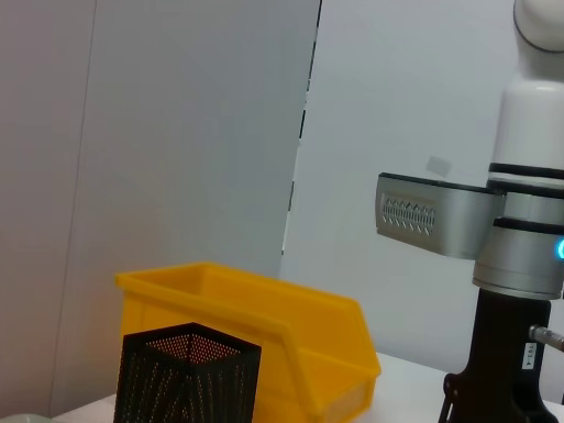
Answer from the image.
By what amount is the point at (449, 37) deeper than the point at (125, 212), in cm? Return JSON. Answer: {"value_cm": 21.1}
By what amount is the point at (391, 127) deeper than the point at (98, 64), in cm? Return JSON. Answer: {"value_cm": 30.2}
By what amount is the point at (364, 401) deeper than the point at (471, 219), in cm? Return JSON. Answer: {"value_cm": 17.9}
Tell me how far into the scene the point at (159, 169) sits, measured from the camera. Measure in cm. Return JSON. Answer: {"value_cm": 69.6}
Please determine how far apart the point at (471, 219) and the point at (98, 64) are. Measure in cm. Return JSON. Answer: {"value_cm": 35.7}
